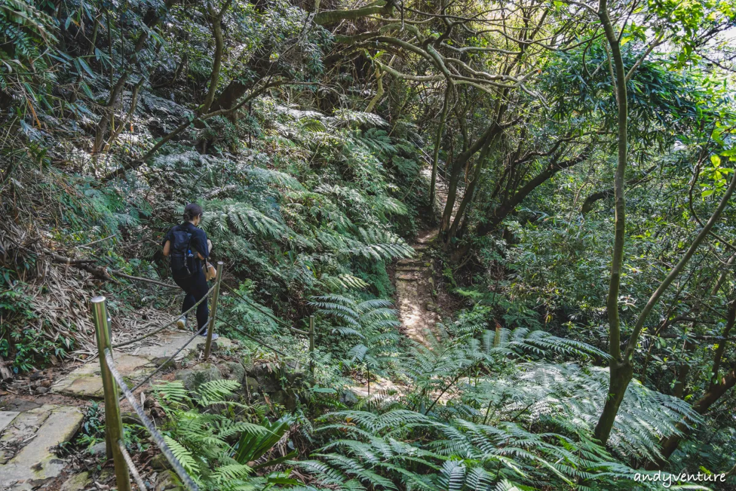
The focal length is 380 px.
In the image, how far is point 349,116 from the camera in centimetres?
851

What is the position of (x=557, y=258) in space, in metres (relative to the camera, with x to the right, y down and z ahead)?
(3.73, 0.25, 7.59)

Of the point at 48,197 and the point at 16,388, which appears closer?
the point at 16,388

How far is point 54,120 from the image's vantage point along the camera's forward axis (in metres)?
3.77

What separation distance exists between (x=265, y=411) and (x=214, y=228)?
9.25 ft

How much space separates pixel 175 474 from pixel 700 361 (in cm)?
662

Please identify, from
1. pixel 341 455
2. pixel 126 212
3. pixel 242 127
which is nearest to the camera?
pixel 341 455

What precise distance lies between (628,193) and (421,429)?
7.88 m

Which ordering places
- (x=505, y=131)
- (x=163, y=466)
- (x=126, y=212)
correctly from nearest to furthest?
(x=163, y=466) → (x=126, y=212) → (x=505, y=131)

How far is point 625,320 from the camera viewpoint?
256 inches

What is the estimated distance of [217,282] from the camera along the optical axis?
3.27 meters

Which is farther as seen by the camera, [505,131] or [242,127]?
[505,131]

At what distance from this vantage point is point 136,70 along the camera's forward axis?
5094 mm

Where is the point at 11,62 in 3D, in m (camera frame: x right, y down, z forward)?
(-2.57, -1.32, 2.78)

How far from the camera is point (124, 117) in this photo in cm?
518

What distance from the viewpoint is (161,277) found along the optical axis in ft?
16.0

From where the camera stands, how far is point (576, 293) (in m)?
7.15

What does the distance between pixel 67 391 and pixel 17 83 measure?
7.57 feet

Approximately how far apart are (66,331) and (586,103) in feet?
21.3

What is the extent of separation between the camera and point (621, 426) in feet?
10.8

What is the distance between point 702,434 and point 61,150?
980cm

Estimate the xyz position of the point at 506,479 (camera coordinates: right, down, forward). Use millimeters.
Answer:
(836, 1405, 2316)

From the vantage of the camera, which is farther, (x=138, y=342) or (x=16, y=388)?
(x=138, y=342)
